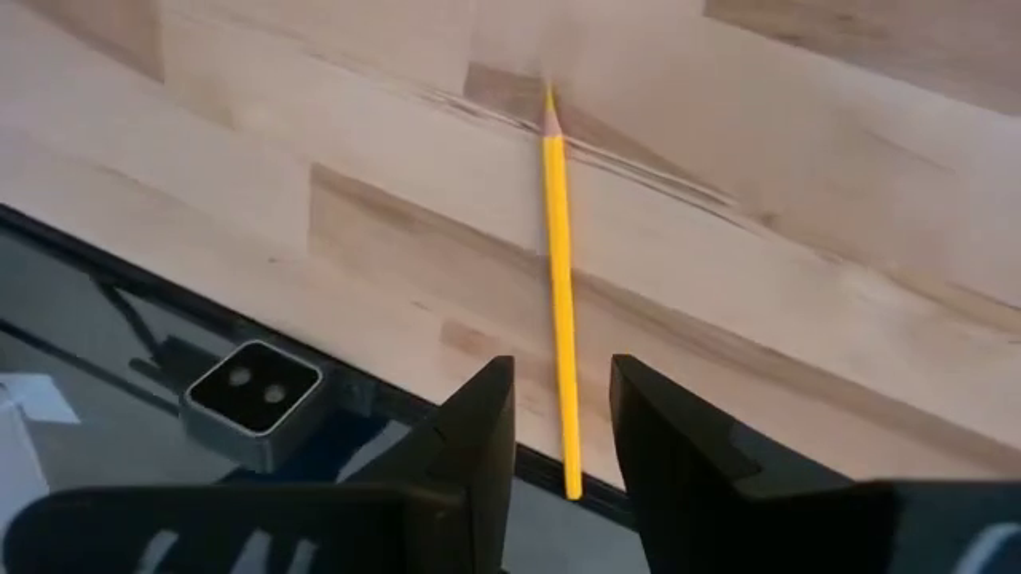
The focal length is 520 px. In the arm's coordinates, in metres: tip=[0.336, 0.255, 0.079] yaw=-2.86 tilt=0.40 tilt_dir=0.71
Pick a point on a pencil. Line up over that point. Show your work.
Pencil: pixel (554, 158)
Spot straight below the gripper: (638, 230)
Gap right in the image ≈ -0.029 m
Gap up in the image ≈ 0.022 m
Image right, in the arm's axes = (cos(yaw), sin(yaw)) = (cos(-2.86), sin(-2.86)) = (-0.961, -0.278)
Image up, in the arm's axes = (-sin(yaw), cos(yaw)) = (0.278, -0.961)
Move = gap right × image right + gap up × image up = -0.029 × (-0.961, -0.278) + 0.022 × (0.278, -0.961) = (0.034, -0.013) m
New position = tip + move = (0.336, 0.255) + (0.034, -0.013) = (0.370, 0.242) m
Length of the move = √(0.034² + (-0.013)²) = 0.036 m
Lined up before the move (within 0.02 m)? 0.036 ≥ 0.02, so no
